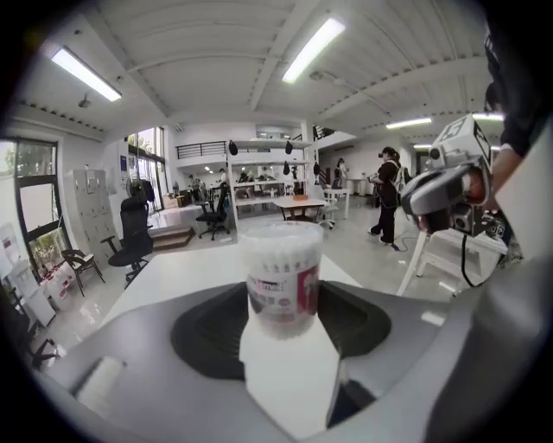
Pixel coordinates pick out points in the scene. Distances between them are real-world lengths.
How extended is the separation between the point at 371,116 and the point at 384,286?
432.4cm

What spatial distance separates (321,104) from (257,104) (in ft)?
5.05

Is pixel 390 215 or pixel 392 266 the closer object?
pixel 392 266

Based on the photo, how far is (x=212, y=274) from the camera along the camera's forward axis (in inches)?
14.51

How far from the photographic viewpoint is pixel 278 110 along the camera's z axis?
2.63 meters

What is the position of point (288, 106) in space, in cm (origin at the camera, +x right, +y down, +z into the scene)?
(23.8, -282.9, 262.5)

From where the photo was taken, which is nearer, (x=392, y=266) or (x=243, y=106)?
(x=392, y=266)

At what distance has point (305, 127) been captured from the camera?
9.817 ft

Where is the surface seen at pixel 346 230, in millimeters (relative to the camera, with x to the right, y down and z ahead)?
(1406, 206, 2497)

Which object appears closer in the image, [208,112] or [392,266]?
[392,266]

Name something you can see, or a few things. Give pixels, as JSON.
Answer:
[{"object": "person", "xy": [386, 195]}, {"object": "cotton swab container", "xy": [282, 276]}]

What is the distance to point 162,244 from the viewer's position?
2070 millimetres

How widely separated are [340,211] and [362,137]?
297.1cm

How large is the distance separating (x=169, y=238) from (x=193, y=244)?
26.59 inches

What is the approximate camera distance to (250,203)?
2.54 meters

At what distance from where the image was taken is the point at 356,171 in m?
5.29

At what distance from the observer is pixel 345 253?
1.74 m

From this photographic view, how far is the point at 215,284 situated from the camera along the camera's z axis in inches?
13.01
